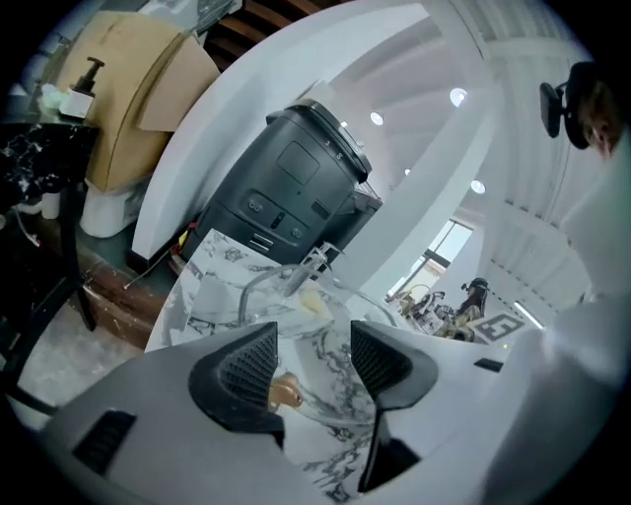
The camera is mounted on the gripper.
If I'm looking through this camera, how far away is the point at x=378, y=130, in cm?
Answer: 356.6 cm
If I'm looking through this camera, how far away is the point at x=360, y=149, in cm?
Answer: 60.9 cm
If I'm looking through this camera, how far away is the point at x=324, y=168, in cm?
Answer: 63.5 cm
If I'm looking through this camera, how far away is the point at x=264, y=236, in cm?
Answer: 67.9 cm
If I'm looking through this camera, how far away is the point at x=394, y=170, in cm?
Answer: 429.6 cm
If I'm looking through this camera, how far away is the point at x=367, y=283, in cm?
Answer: 60.6 cm
